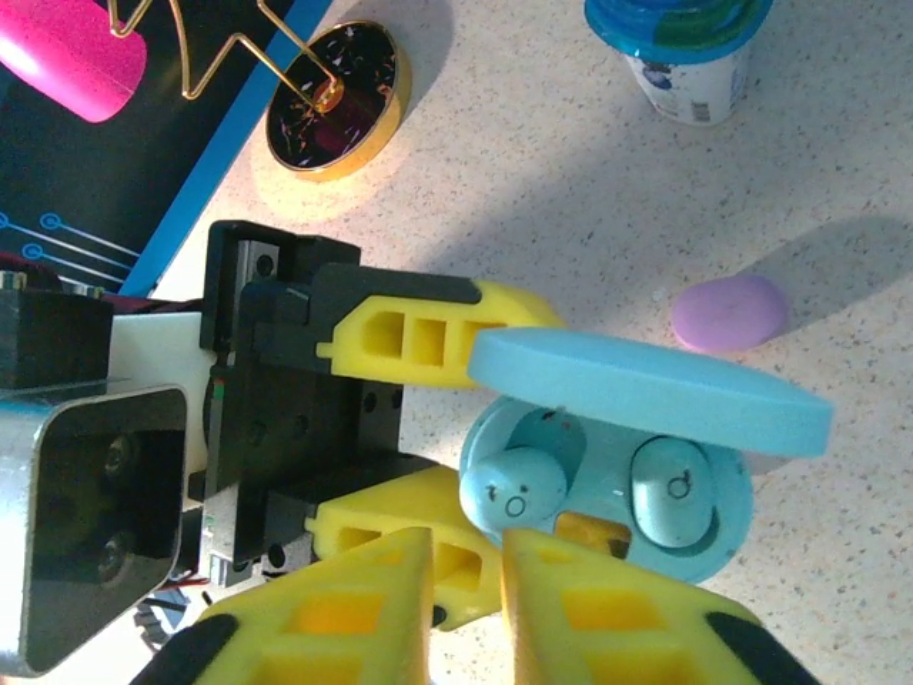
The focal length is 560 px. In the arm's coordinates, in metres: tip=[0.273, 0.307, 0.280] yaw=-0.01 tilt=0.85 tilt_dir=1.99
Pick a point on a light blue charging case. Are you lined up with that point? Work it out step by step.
Light blue charging case: at (628, 493)
Where the gripper would land if lowered vertically: (666, 527)
Offset right in the picture ≈ 0.022 m, ignoring height (the point only appears left of the landing spot because of the viewpoint)
Offset up in the picture ≈ 0.010 m
Picture right, in the arm's axes = (cos(yaw), sin(yaw)) = (cos(-0.01), sin(-0.01)) = (1.000, -0.010)
Picture up, in the arm's axes = (-sin(yaw), cos(yaw)) = (0.010, 1.000)
Move = offset right * picture right + offset up * picture up = 0.022 * (1.000, -0.010) + 0.010 * (0.010, 1.000) = (0.022, 0.010) m
New position = tip + move = (0.273, 0.307) + (0.022, 0.010) = (0.295, 0.317) m
Length of the move = sqrt(0.022^2 + 0.010^2) = 0.024 m
Lined up (within 0.02 m)? 0.024 >= 0.02, so no
